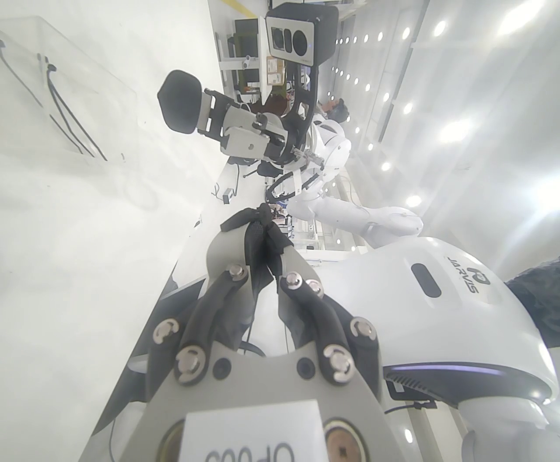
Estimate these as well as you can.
range the surface at (x=481, y=188) to the surface at (x=415, y=33) - 3644 millimetres
camera range to the surface at (x=481, y=188) - 3484 millimetres
the surface at (x=217, y=150) depth estimate - 594 millimetres
z offset the surface at (x=411, y=402) from the surface at (x=215, y=112) - 269 millimetres
range the surface at (x=217, y=150) to the surface at (x=472, y=312) - 666 millimetres
